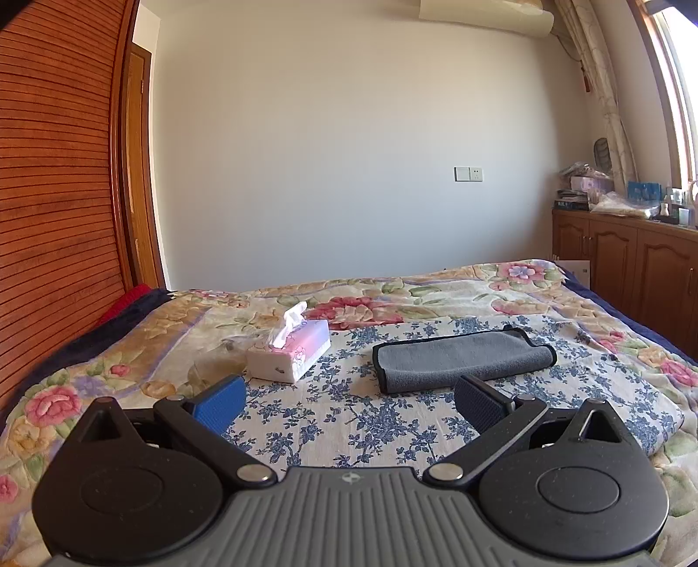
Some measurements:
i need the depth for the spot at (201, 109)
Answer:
Approximately 4.7ft.
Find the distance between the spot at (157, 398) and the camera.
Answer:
Approximately 1.5ft.
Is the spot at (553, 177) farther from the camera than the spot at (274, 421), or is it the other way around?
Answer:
The spot at (553, 177).
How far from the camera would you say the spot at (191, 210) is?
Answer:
Approximately 5.3ft.
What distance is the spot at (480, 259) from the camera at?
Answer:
Approximately 5.5ft.
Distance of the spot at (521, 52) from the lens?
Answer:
Approximately 4.2ft.
